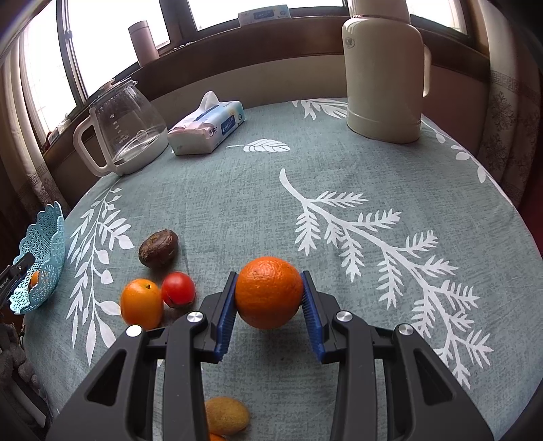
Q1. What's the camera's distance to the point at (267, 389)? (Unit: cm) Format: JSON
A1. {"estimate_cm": 9.5}

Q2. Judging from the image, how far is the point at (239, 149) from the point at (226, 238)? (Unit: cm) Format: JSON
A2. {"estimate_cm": 16.2}

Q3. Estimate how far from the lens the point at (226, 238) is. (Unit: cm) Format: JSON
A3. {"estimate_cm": 18.1}

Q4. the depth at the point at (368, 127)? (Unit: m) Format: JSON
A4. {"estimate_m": 0.250}

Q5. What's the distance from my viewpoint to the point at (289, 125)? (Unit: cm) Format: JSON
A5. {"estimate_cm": 32.0}

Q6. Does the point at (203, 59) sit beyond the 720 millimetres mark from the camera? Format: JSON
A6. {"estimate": false}

